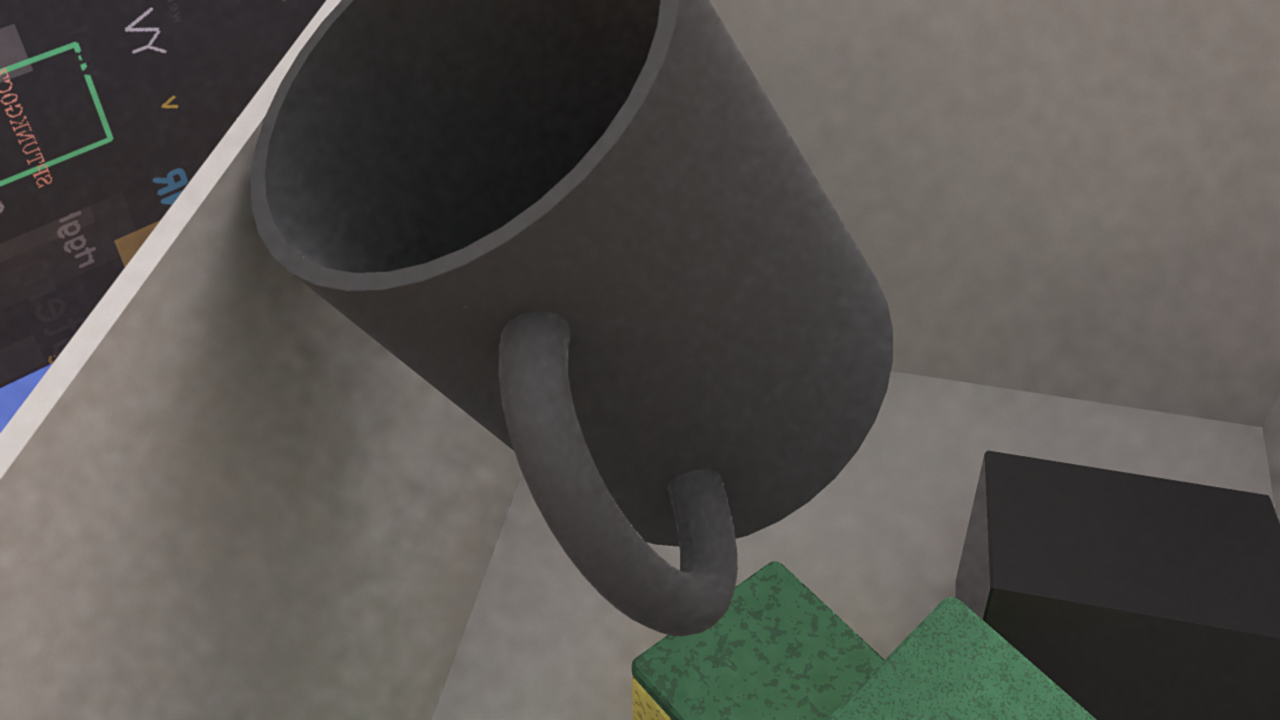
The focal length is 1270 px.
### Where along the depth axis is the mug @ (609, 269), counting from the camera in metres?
0.184 m

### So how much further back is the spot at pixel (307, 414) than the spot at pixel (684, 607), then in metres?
0.063 m

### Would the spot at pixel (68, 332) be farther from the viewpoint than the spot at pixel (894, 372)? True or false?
True

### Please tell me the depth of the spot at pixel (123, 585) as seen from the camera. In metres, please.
0.195 m

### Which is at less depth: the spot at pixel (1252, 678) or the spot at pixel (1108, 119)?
The spot at pixel (1252, 678)

